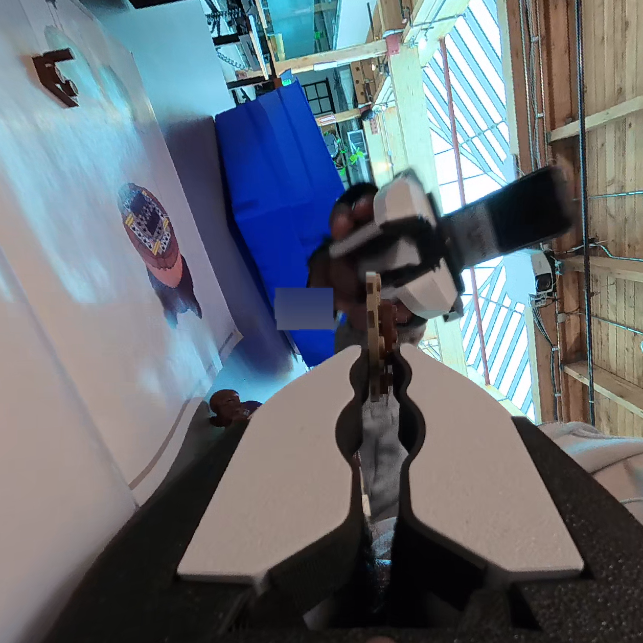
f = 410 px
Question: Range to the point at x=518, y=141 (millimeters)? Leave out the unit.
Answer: 4104

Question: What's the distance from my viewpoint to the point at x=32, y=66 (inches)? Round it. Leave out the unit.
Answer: 6

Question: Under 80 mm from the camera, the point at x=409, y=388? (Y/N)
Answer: N

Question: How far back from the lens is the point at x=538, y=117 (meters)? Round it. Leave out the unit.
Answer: 3.97

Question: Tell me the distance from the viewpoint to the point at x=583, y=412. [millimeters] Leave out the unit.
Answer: 4268

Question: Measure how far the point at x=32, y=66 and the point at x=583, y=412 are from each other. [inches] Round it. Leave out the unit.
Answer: 209

